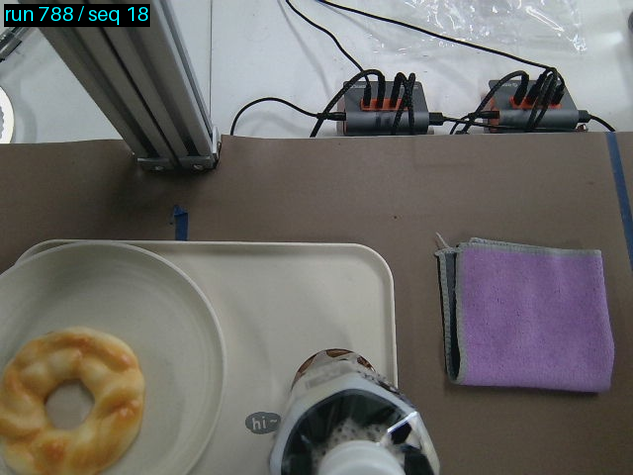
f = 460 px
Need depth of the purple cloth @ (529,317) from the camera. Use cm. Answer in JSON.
{"value_cm": 37.6}
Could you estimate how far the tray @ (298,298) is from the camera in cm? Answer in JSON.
{"value_cm": 38.0}
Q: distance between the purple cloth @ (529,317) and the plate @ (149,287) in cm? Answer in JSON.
{"value_cm": 30.9}
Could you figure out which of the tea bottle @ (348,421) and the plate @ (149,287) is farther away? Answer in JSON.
{"value": "plate"}
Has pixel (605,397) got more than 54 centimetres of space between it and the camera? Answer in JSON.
{"value": false}
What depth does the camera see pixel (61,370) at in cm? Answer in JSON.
{"value_cm": 32.4}
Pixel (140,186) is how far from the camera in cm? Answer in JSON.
{"value_cm": 39.7}
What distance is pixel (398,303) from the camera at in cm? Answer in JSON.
{"value_cm": 38.6}
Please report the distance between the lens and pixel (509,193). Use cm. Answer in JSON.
{"value_cm": 41.7}
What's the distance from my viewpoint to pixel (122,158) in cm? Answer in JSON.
{"value_cm": 40.2}
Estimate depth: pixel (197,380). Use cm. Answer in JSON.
{"value_cm": 35.2}
